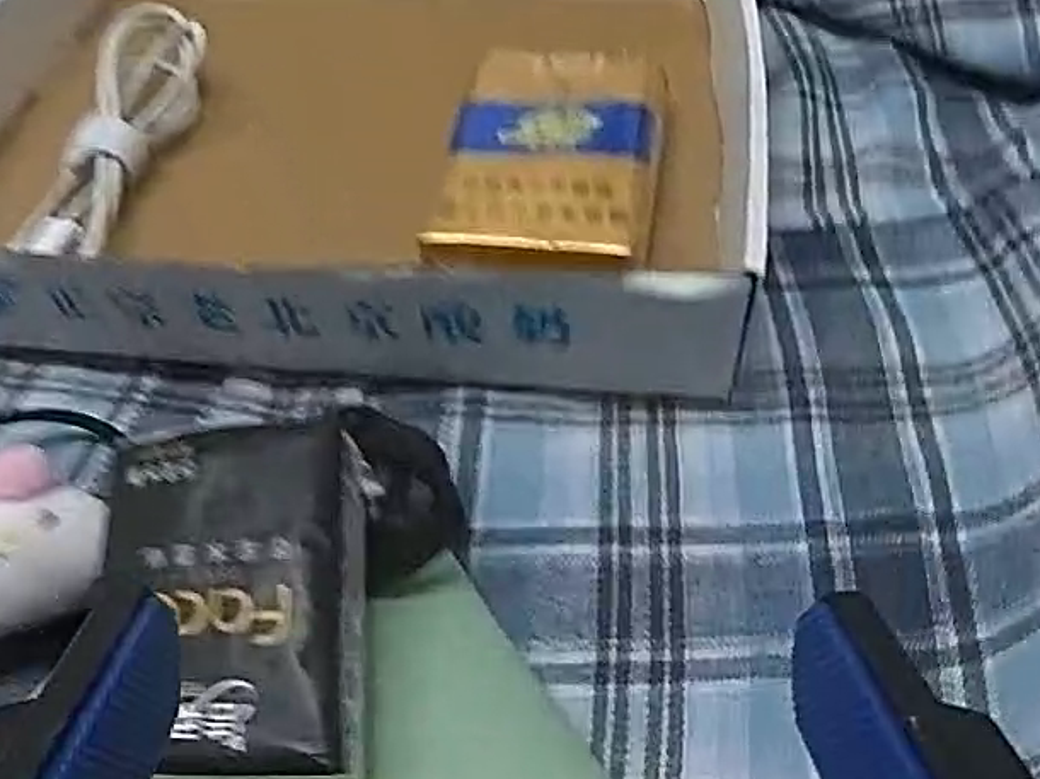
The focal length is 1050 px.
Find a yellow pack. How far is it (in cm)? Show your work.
Pixel: (560, 155)
Edge pixels: (448, 155), (658, 164)
Apparent size = √((658 - 448)² + (164 - 155)²) = 210 px
Actual size ≈ 5.3 cm
Distance from the camera = focal length · actual size / apparent size = 1050 · 5.3 / 210 = 26.5 cm
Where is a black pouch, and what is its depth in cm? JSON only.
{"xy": [253, 641], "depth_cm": 15.9}
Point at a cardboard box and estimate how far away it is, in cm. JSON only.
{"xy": [312, 309], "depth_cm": 22.3}
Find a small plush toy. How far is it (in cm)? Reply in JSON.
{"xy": [14, 530], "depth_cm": 18.7}
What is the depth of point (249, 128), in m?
0.31
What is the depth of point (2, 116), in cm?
31.9
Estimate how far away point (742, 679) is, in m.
0.18
